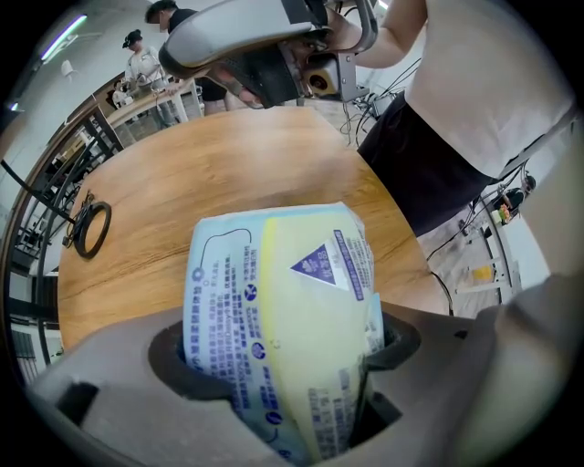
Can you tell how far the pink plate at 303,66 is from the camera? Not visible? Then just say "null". null
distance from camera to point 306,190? approximately 24.2 cm
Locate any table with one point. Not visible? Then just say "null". 201,178
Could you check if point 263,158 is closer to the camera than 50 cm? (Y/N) Y
